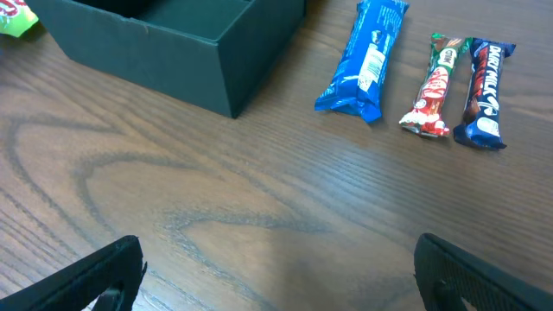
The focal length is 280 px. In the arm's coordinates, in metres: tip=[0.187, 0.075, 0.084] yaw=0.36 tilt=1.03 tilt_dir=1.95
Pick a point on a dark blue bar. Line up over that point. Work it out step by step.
Dark blue bar: pixel (484, 95)
Going straight down, the gripper lands at: (278, 296)
Offset right in the image: about 0.164 m
Offset up in the image: about 0.141 m
Image right, in the arm's axes = (cos(yaw), sin(yaw)) = (cos(0.36), sin(0.36)) = (0.936, 0.352)
Image up, in the arm's axes = (-sin(yaw), cos(yaw)) = (-0.352, 0.936)
Move = offset right * image right + offset up * image up = 0.164 * (0.936, 0.352) + 0.141 * (-0.352, 0.936) = (0.104, 0.190) m
Goal = tip + move = (0.187, 0.075) + (0.104, 0.190) = (0.291, 0.265) m
Length of the move = sqrt(0.104^2 + 0.190^2) = 0.217 m
Lined up already (within 0.02 m)? 0.217 >= 0.02, so no
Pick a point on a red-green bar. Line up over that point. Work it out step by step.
Red-green bar: pixel (436, 86)
Going straight down, the gripper lands at: (278, 296)
Offset right in the image: about 0.130 m
Offset up in the image: about 0.151 m
Image right, in the arm's axes = (cos(yaw), sin(yaw)) = (cos(0.36), sin(0.36)) = (0.936, 0.352)
Image up, in the arm's axes = (-sin(yaw), cos(yaw)) = (-0.352, 0.936)
Move = offset right * image right + offset up * image up = 0.130 * (0.936, 0.352) + 0.151 * (-0.352, 0.936) = (0.069, 0.187) m
Goal = tip + move = (0.187, 0.075) + (0.069, 0.187) = (0.256, 0.262) m
Length of the move = sqrt(0.069^2 + 0.187^2) = 0.199 m
Lined up already (within 0.02 m)? 0.199 >= 0.02, so no
